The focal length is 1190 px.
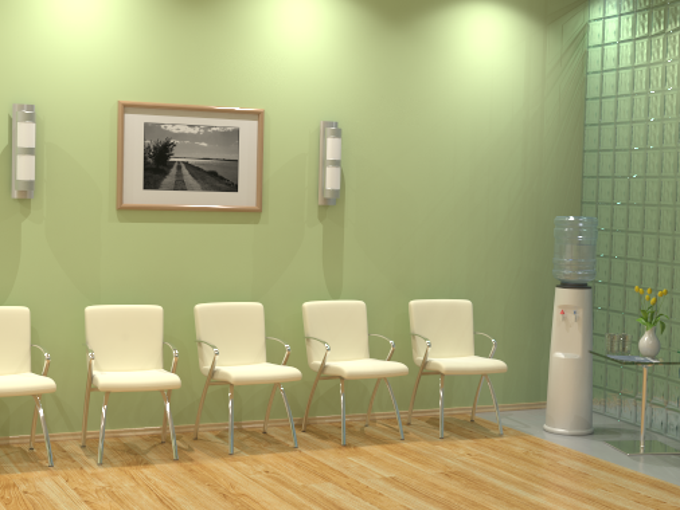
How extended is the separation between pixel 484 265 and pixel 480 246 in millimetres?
146

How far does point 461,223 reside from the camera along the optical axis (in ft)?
28.9

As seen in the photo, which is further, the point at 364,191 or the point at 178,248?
the point at 364,191

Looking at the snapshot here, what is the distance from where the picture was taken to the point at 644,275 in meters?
8.48

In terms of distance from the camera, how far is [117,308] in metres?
7.55

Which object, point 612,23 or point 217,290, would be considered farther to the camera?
point 612,23

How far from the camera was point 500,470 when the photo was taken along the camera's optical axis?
7087 millimetres

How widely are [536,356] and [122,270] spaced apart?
3.31m

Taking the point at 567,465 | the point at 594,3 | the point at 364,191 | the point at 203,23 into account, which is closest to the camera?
the point at 567,465

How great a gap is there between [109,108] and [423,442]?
298 centimetres

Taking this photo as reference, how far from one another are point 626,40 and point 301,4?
95.7 inches

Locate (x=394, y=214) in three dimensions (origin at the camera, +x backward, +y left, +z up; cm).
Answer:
(-855, -39, 29)

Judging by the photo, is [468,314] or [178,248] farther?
[468,314]

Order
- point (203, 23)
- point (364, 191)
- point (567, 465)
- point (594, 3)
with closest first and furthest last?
point (567, 465) → point (203, 23) → point (364, 191) → point (594, 3)

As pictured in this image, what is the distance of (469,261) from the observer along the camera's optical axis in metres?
8.85

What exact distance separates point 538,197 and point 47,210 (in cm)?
369

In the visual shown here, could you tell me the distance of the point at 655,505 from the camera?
6358 mm

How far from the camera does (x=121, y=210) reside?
7.71 m

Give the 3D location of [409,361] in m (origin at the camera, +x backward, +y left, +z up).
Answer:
(-8.68, -0.51, -0.78)

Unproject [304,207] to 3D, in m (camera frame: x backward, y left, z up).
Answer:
(-8.26, 0.25, 0.33)

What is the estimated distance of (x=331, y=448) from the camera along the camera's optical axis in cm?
757

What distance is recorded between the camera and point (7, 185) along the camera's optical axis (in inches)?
291

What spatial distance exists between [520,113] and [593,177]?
0.76 metres
